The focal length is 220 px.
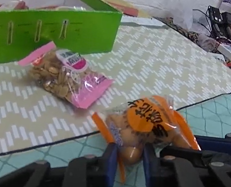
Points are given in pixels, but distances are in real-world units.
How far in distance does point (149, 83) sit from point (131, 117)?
147 millimetres

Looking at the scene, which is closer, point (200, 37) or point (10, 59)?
point (10, 59)

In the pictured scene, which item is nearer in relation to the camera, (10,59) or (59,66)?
(59,66)

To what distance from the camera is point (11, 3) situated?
0.935 ft

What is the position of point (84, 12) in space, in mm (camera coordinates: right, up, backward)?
(-43, 107, -281)

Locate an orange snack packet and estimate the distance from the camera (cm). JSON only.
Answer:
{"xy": [145, 125], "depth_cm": 16.2}

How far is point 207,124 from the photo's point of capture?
10.37 inches

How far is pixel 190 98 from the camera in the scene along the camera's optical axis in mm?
309

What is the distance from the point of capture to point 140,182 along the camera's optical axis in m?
0.17

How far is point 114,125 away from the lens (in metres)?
0.17

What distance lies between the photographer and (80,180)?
80mm

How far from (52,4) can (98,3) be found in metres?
0.14

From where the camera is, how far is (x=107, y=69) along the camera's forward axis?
12.30 inches

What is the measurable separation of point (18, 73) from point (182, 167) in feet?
0.72

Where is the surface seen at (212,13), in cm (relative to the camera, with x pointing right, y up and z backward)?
(50.4, 43.0, -104.4)

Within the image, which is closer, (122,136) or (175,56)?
(122,136)

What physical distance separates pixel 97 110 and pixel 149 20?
1.433 ft

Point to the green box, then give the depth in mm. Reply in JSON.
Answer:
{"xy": [20, 38], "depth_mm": 250}

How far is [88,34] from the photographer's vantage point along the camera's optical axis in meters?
0.31
